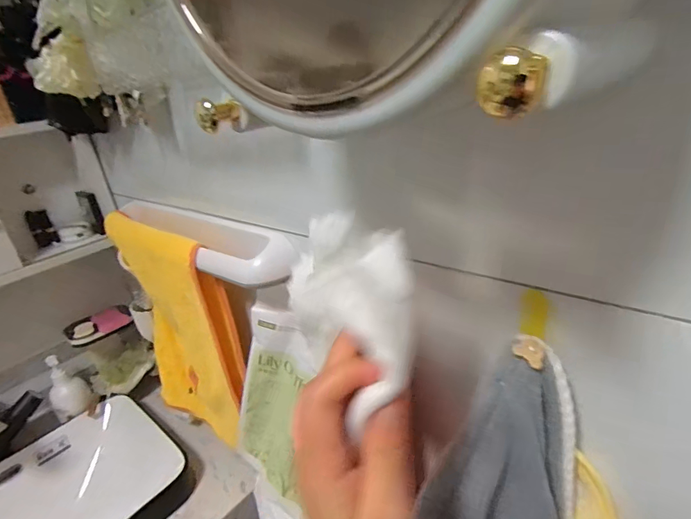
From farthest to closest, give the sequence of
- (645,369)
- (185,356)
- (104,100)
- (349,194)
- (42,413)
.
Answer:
(42,413) > (185,356) > (104,100) > (349,194) > (645,369)

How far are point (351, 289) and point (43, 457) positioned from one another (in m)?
0.829

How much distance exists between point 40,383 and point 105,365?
109mm

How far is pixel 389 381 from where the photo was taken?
200mm

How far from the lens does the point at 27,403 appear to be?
732 millimetres

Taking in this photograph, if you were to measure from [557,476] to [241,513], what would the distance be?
1.847 ft

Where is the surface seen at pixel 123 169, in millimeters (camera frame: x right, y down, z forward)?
(-368, -148, 681)

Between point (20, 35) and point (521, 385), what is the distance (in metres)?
0.682

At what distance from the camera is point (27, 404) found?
730 mm

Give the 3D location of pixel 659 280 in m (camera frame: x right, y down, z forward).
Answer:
(0.185, 0.012, 0.242)

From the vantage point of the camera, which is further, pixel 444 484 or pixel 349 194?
pixel 349 194

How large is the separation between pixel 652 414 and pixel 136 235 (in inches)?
23.89

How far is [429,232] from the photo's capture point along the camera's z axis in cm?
32.5

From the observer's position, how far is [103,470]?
30.08 inches

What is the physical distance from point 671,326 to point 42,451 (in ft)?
3.039

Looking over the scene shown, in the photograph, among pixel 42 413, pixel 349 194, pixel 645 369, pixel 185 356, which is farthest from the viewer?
pixel 42 413

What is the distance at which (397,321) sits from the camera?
20.6cm

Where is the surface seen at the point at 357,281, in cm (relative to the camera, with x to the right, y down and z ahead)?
(0.6, 1.0, 19.8)

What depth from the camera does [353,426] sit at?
8.13 inches

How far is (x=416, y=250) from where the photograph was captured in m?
0.332

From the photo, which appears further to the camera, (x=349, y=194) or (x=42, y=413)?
(x=42, y=413)

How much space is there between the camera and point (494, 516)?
11.87 inches
